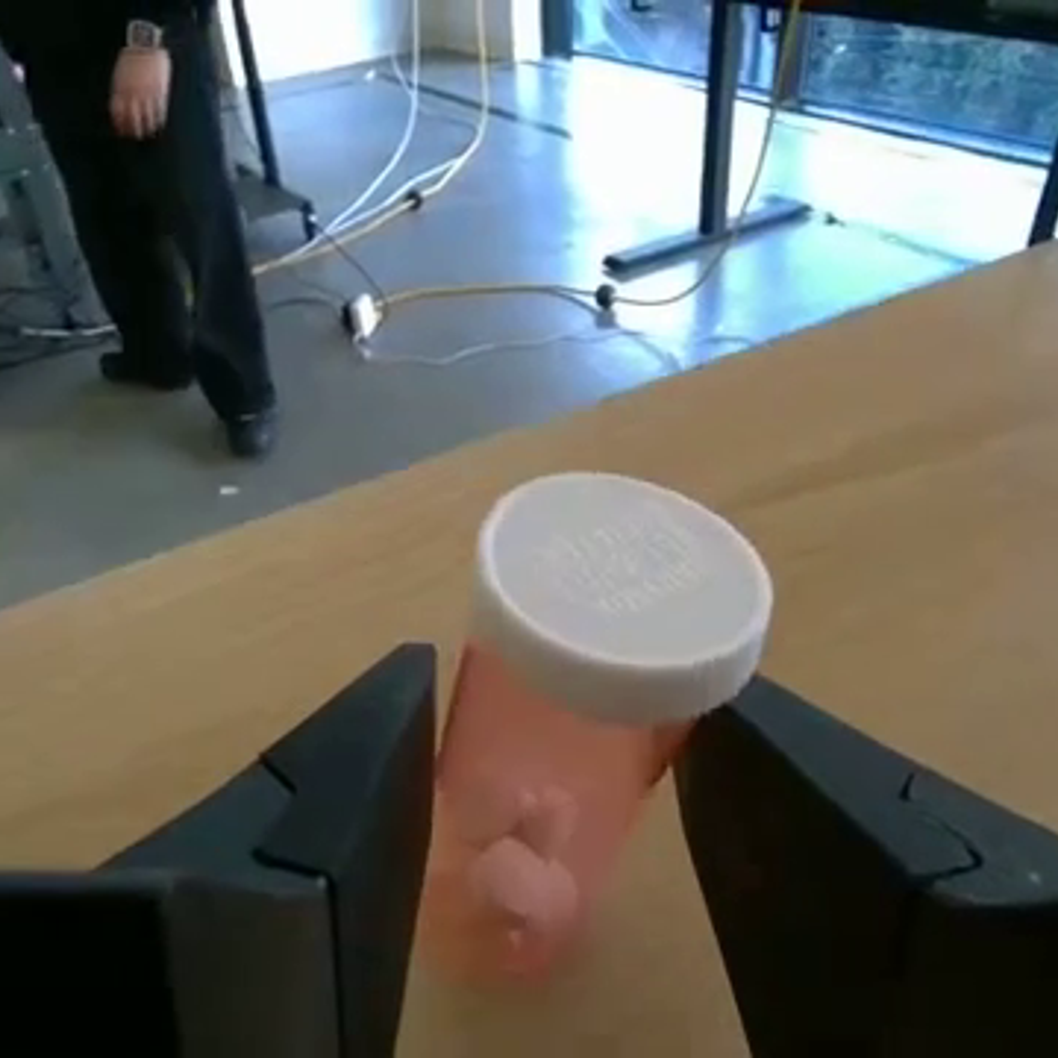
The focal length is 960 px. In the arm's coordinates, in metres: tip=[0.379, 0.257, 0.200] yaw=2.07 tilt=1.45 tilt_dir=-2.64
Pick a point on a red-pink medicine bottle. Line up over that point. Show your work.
Red-pink medicine bottle: at (580, 692)
Spot straight below the gripper: (551, 703)
Gap right in the picture ≈ 0.000 m
Gap up in the picture ≈ -0.018 m
Picture right, in the arm's axes = (cos(yaw), sin(yaw)) = (cos(2.07), sin(2.07)) = (-0.479, 0.878)
Picture up, in the arm's axes = (-sin(yaw), cos(yaw)) = (-0.878, -0.479)
Move = gap right * picture right + gap up * picture up = 0.000 * (-0.479, 0.878) + (-0.018) * (-0.878, -0.479) = (0.016, 0.009) m
Target = tip + move = (0.379, 0.257) + (0.016, 0.009) = (0.395, 0.266) m
Length of the move = sqrt(0.016^2 + 0.009^2) = 0.018 m
Lined up before moving (within 0.02 m)? 0.018 < 0.02, so yes
